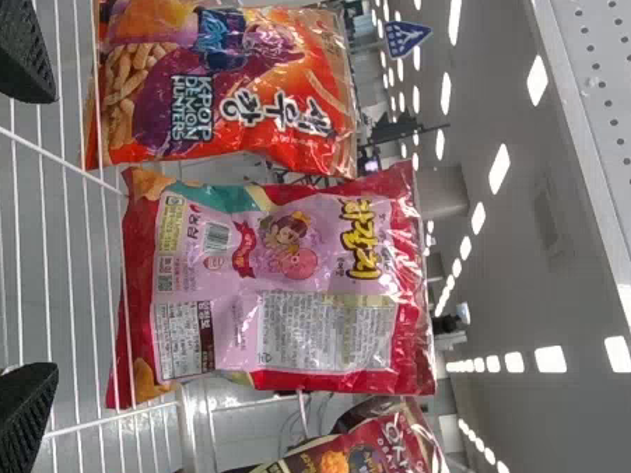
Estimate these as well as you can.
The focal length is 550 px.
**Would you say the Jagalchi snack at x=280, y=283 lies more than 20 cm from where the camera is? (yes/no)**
yes

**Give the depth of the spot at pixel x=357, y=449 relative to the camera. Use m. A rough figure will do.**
0.39 m

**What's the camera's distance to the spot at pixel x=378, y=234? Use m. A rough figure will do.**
0.41 m

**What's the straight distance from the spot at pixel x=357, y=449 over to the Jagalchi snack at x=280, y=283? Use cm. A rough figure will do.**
13 cm

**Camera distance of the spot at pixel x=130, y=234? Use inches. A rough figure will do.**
15 in

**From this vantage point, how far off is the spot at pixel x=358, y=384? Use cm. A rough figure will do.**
41 cm

